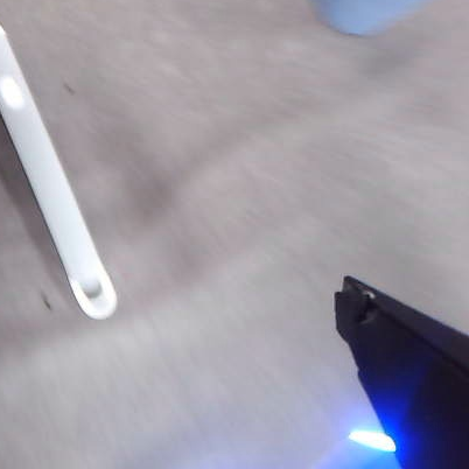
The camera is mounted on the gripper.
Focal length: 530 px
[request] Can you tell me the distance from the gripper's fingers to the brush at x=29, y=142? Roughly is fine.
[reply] About 0.18 metres
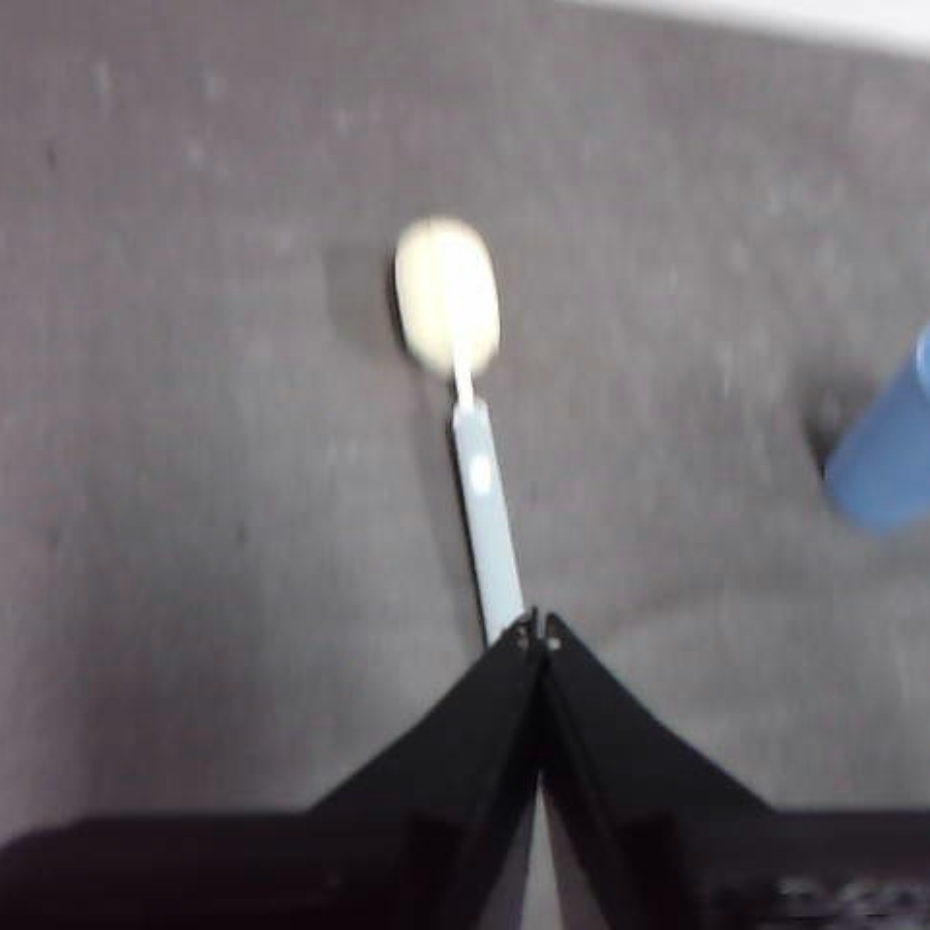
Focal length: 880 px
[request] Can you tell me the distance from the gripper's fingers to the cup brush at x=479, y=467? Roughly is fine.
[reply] About 0.30 metres
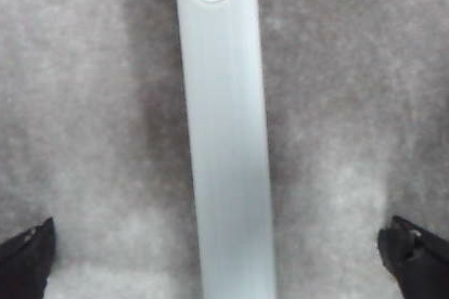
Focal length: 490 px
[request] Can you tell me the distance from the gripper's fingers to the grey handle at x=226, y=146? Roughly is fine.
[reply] About 0.03 metres
